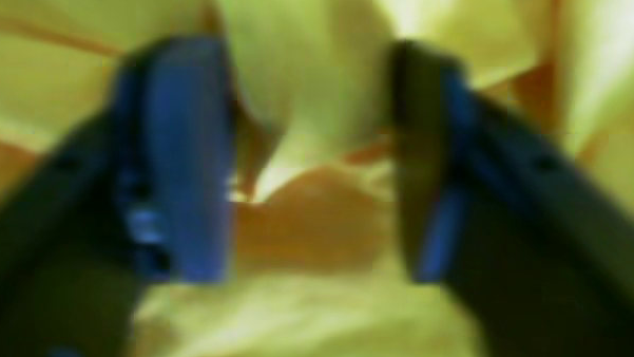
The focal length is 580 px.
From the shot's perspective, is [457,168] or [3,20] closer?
[457,168]

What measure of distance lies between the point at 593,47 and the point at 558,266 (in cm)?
5.1

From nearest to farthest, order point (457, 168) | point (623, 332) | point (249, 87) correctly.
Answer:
point (623, 332)
point (457, 168)
point (249, 87)

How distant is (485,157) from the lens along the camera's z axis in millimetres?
84

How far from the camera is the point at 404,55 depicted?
0.355ft

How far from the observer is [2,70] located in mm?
113

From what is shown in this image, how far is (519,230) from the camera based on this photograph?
0.07 m

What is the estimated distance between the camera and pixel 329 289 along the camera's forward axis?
12.9 centimetres

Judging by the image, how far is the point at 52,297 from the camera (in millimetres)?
71

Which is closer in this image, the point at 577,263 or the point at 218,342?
the point at 577,263

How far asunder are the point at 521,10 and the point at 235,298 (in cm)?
8.5

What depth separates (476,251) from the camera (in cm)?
8.7

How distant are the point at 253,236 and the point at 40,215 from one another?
0.198 feet

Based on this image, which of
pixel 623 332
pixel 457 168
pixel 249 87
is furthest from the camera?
pixel 249 87

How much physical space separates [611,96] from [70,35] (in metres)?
0.11

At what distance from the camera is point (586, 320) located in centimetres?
6.4

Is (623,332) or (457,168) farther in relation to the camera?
(457,168)

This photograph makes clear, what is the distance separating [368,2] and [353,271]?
57 mm

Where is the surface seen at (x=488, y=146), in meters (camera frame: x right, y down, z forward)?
(0.025, -0.005, 0.083)

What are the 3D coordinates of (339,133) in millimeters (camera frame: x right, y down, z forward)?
(5, -9, 119)

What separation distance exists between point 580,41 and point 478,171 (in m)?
0.04

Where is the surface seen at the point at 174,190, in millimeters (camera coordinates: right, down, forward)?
(-21, 2, 84)

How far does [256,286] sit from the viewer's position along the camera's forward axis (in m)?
0.13
